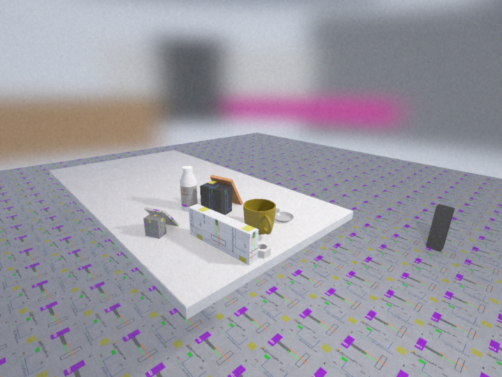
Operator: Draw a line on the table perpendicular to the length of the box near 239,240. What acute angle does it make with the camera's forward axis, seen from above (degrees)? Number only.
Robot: 40
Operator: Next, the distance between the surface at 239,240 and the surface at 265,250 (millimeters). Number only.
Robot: 72
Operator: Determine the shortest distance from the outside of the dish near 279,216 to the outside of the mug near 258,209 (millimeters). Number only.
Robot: 21
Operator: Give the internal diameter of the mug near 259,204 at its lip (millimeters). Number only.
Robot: 85
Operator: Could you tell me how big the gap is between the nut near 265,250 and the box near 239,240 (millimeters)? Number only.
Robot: 5
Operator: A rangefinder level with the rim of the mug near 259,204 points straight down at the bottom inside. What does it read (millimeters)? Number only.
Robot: 70
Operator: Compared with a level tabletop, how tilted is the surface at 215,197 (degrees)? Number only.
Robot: 90
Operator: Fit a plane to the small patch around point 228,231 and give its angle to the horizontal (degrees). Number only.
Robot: 90
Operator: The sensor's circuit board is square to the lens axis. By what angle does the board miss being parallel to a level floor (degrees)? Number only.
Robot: 70
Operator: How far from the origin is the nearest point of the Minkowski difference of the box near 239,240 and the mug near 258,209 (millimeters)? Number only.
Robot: 78
